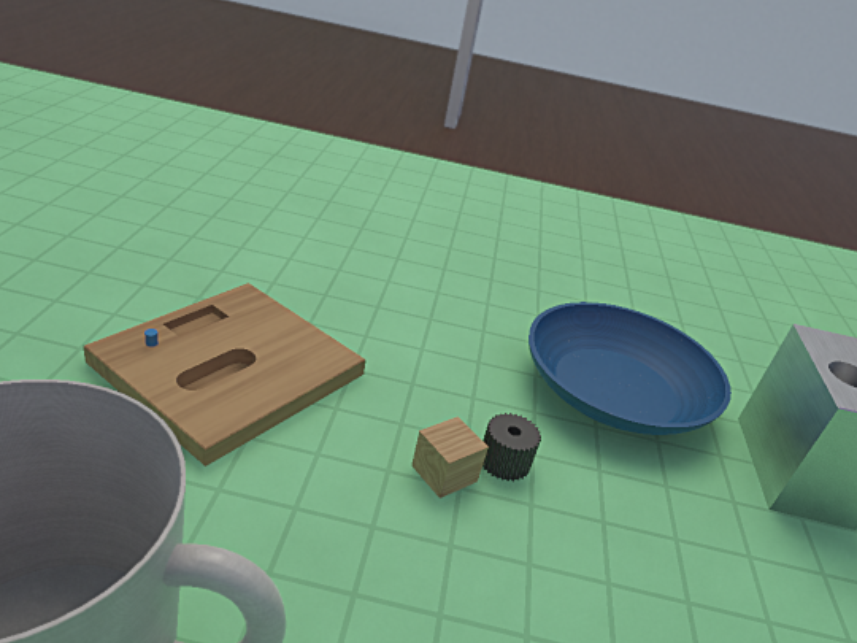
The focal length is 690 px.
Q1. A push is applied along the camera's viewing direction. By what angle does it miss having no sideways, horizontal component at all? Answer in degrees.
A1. 57 degrees

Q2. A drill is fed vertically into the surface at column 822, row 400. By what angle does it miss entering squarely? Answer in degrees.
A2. 89 degrees

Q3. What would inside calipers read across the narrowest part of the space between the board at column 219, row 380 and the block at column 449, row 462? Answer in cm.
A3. 6 cm

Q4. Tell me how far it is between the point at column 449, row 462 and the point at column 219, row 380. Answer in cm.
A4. 12 cm

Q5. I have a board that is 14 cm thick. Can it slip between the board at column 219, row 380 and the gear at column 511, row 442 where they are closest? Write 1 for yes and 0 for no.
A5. 0

